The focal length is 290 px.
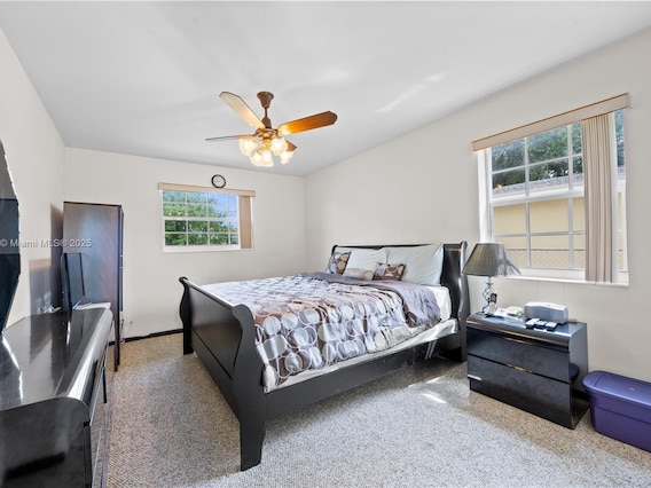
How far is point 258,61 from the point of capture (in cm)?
202

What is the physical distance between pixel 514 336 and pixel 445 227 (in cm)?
137

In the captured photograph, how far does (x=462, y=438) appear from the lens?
6.06 ft

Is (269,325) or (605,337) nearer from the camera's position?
(269,325)

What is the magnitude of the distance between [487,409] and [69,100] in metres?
4.20

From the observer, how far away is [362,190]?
13.9 ft

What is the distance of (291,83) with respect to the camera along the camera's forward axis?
90.4 inches

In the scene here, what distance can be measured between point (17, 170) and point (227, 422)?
2234 mm

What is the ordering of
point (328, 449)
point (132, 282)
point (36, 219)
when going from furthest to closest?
point (132, 282) → point (36, 219) → point (328, 449)

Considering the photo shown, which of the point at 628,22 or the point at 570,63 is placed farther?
the point at 570,63

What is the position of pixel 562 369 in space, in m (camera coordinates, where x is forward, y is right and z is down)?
(1.96, 1.53, 0.81)

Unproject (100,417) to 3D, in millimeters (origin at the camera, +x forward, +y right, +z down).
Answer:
(1273, -1038, 797)

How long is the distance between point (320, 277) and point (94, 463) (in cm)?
276

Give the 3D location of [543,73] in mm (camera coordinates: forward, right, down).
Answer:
(2464, 1779, -1397)

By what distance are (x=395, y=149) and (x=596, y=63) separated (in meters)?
1.86

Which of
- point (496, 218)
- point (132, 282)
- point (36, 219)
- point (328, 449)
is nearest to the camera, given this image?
point (328, 449)

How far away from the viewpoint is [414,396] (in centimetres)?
234

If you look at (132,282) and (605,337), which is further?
(132,282)

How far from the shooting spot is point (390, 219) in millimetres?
3833

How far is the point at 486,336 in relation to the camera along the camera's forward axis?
2320 mm

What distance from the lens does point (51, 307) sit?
2441 mm

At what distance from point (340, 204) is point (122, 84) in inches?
122

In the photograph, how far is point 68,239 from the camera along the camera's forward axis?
2755mm
